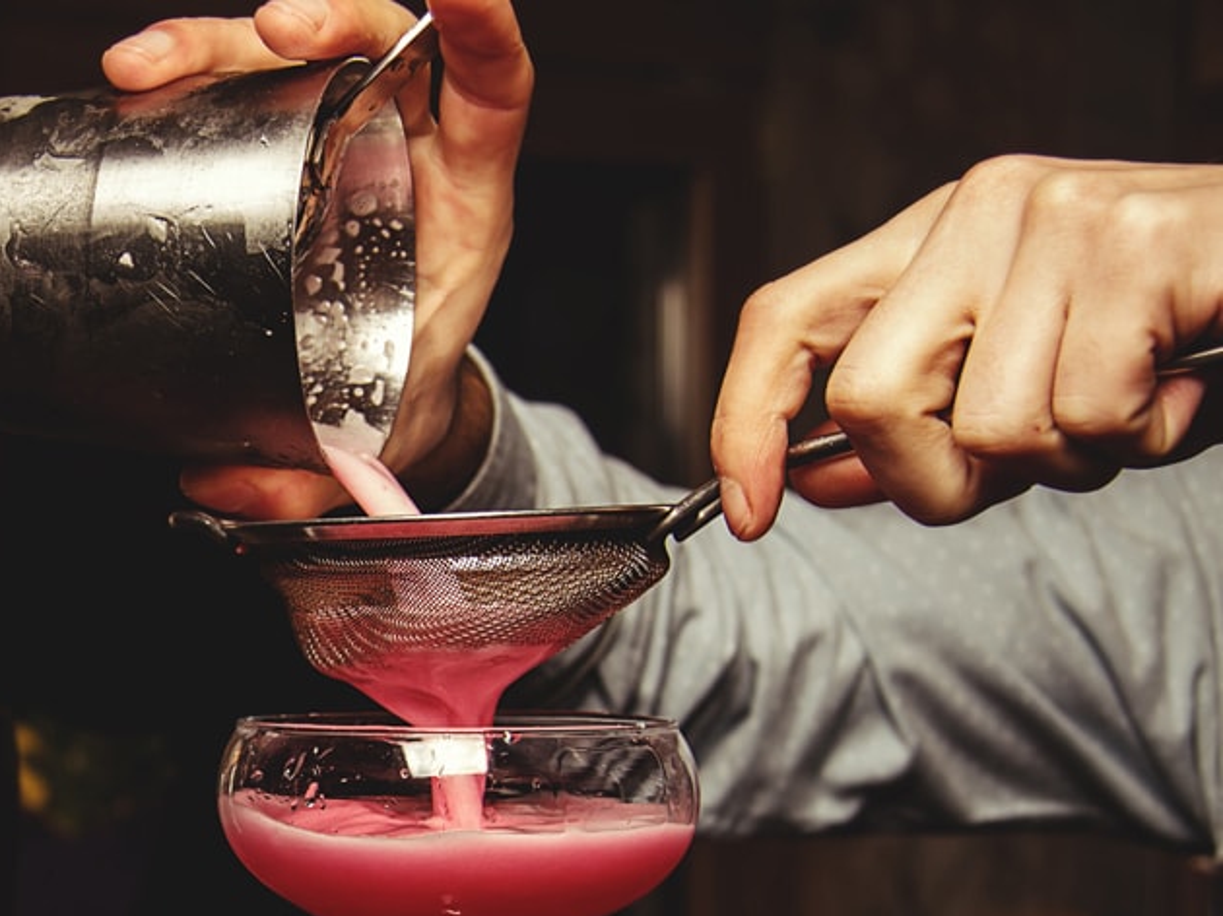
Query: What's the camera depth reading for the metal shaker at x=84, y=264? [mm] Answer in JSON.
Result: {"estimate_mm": 646}
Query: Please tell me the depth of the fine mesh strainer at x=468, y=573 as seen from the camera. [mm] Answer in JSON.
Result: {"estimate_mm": 635}
